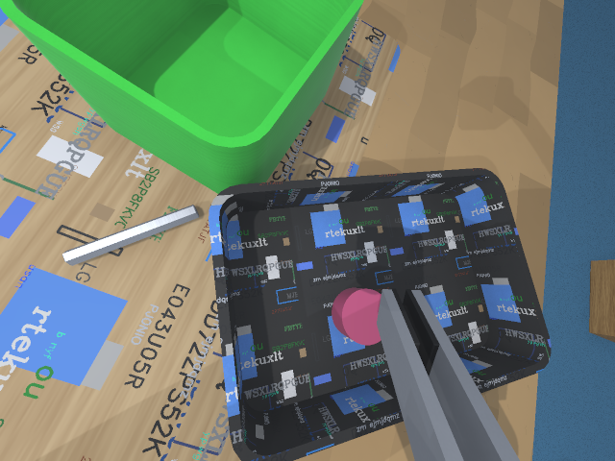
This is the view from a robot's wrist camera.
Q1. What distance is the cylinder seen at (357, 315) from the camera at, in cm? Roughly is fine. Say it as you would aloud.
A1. sixteen centimetres

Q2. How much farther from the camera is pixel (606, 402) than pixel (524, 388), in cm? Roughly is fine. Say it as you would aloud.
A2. ninety-five centimetres

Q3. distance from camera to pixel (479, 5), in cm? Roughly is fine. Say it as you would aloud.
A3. twenty-eight centimetres

